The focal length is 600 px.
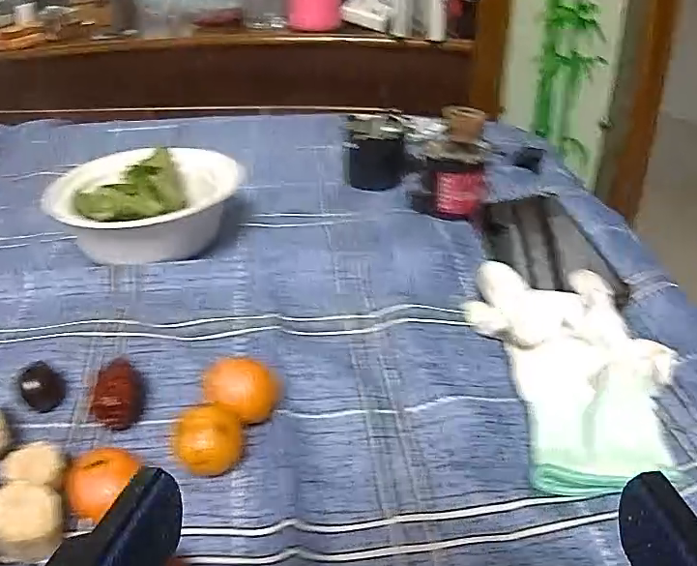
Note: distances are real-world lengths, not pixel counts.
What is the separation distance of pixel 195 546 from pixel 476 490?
127 millimetres

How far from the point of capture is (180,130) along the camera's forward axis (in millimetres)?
657

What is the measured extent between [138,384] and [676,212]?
261.5 centimetres

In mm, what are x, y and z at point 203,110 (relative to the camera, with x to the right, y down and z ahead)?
(-231, -271, 892)

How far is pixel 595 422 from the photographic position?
27.0cm

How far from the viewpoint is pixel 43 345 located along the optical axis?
13.28 inches

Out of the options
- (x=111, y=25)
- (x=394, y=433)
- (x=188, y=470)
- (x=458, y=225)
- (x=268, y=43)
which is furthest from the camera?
(x=111, y=25)

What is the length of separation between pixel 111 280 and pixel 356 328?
0.589ft

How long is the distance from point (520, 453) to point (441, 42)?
2.260ft

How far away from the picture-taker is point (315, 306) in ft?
1.251

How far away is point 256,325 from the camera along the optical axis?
363mm

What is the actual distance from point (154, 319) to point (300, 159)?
0.283 metres

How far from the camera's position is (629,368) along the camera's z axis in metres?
0.282

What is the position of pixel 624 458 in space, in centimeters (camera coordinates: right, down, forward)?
(12.9, 8.2, 24.9)

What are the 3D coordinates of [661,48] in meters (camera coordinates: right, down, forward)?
(0.457, -0.356, 0.746)

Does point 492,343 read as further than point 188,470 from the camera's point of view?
Yes

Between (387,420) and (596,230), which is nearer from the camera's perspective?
(387,420)

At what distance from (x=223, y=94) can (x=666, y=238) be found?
6.380ft

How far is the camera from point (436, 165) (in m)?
0.480

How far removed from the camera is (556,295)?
33.9cm

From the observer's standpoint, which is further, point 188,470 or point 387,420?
point 387,420

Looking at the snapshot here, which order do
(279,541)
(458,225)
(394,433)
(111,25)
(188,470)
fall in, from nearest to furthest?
(279,541) → (188,470) → (394,433) → (458,225) → (111,25)

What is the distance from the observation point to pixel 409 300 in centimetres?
38.7
